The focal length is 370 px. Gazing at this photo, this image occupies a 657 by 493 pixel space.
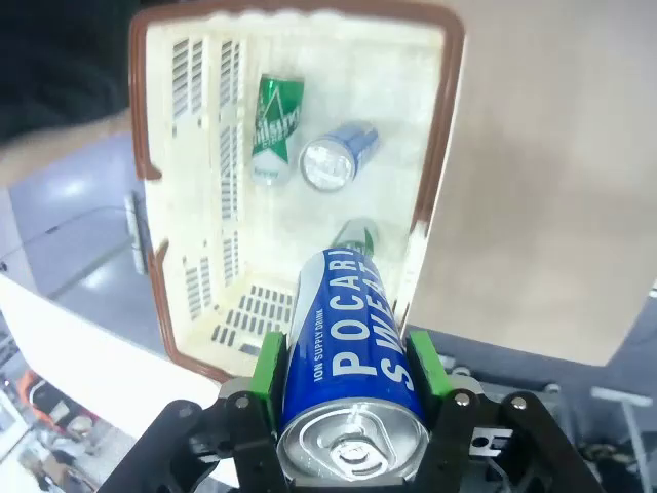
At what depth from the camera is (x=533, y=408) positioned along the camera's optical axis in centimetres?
8.9

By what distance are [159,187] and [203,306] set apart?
0.190m

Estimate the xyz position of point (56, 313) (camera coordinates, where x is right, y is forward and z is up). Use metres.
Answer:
(-0.804, 0.895, -0.181)

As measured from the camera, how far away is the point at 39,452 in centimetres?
186.7

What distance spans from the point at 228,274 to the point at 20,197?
8.910 feet

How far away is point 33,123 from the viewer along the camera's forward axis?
0.447 m

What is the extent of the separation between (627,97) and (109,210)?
2.195m

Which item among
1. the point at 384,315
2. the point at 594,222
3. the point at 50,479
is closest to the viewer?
the point at 384,315

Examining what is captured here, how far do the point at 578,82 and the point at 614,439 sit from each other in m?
2.367

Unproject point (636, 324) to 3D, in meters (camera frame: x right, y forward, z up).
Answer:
(1.425, 1.267, -0.327)

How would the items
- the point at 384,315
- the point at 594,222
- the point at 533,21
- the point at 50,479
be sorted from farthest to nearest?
the point at 50,479
the point at 594,222
the point at 533,21
the point at 384,315

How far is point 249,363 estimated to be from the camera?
0.415 metres

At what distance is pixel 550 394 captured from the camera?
4.792 feet

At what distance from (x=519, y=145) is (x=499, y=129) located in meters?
0.030

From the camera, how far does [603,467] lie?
1.466m

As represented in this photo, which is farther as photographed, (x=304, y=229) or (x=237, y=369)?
(x=304, y=229)

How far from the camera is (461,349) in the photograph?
62.50 inches

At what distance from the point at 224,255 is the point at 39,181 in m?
2.353

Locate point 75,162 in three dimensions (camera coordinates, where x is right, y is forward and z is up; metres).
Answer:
(-1.451, 1.762, 0.518)

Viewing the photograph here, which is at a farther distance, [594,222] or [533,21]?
[594,222]

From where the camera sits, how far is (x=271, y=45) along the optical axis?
1.323 feet

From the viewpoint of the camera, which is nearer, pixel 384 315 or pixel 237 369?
pixel 384 315

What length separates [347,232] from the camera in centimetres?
48.1
